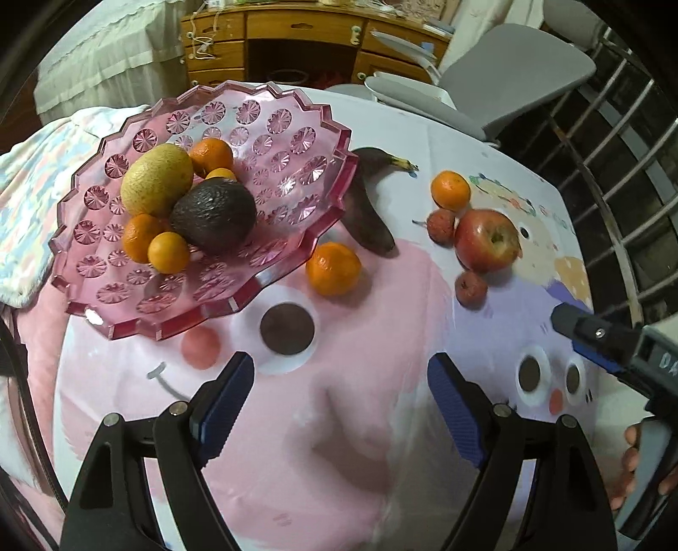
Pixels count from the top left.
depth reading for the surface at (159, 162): 158 mm
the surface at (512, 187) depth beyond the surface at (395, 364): 121 mm
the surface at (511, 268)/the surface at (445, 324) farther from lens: The surface at (511, 268)
